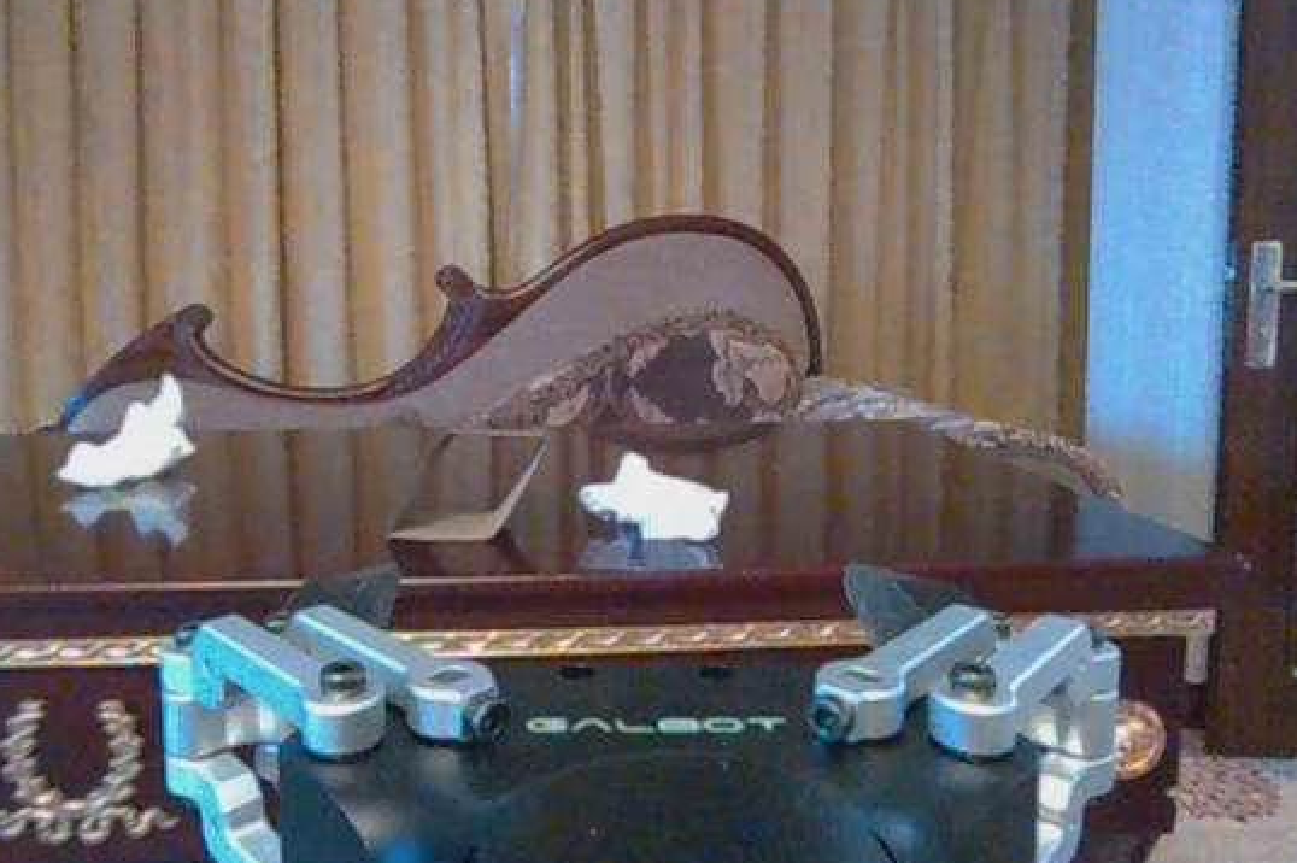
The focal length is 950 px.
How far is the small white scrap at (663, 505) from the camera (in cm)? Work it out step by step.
Actual size ~ 6.9 cm
Edges: (609, 482), (717, 529)
Size in pixels = sqrt((717 - 609)**2 + (529 - 482)**2) = 118 px
Distance from the camera = focal length * actual size / size in pixels = 950 * 6.9 / 118 = 55.6 cm
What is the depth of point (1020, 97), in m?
2.666
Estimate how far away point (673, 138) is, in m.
2.611
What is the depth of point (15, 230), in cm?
249.2
